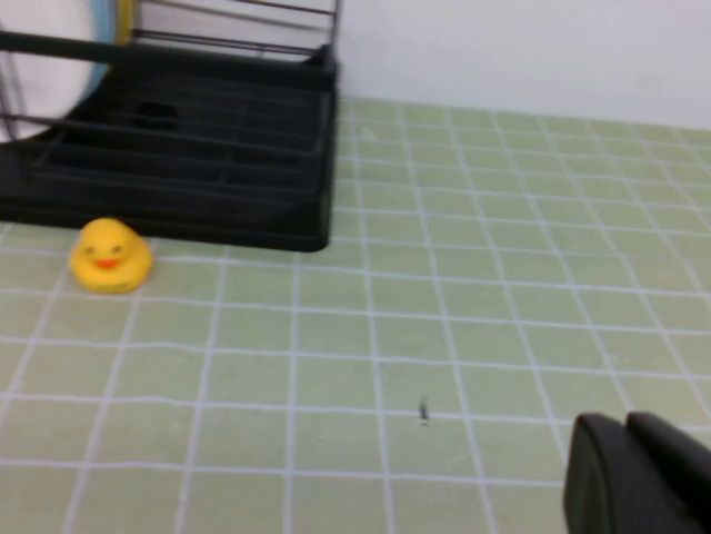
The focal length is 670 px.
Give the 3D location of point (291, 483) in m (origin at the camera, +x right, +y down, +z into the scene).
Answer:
(-0.031, 0.103, 0.345)

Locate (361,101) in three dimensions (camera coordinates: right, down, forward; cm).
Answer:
(0.8, -17.9, 67.2)

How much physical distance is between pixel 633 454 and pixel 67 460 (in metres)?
0.306

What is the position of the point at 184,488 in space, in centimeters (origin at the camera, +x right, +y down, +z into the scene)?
(-8.3, 10.2, 33.4)

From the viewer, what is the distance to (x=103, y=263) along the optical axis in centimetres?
40.6

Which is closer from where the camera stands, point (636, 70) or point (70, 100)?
point (70, 100)

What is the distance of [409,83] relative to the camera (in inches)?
27.24

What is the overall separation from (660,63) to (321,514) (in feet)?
1.937

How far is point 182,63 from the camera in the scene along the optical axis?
37.9 centimetres

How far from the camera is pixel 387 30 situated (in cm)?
65.6

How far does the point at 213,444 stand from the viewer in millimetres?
355

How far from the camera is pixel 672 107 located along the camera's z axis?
2.376ft

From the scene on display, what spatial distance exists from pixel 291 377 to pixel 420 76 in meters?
0.408

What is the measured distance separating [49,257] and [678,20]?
2.002 feet

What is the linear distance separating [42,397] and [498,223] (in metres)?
0.356

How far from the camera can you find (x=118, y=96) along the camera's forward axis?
57.2 centimetres

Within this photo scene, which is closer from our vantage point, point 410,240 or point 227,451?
point 227,451

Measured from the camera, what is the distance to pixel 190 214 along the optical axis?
0.457m

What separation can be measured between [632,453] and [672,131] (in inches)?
28.32

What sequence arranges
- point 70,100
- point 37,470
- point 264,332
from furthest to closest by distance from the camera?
point 70,100 → point 264,332 → point 37,470

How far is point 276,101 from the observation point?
0.608 meters

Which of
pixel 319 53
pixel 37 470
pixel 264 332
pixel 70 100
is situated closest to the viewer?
pixel 37 470

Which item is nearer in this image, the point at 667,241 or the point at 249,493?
the point at 249,493
